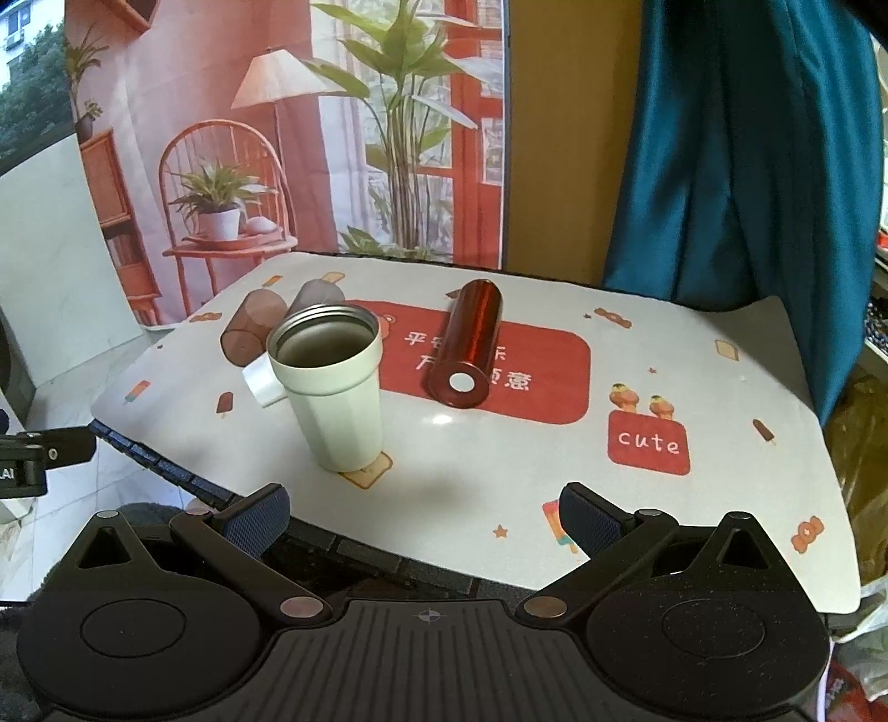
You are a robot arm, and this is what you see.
Seen from the wrist camera, is moving the red metallic bottle toward the white tumbler a move to the right or to the left?
Answer:
left
Is the red metallic bottle less than 0.029 metres in width? Yes or no?
Answer:
no
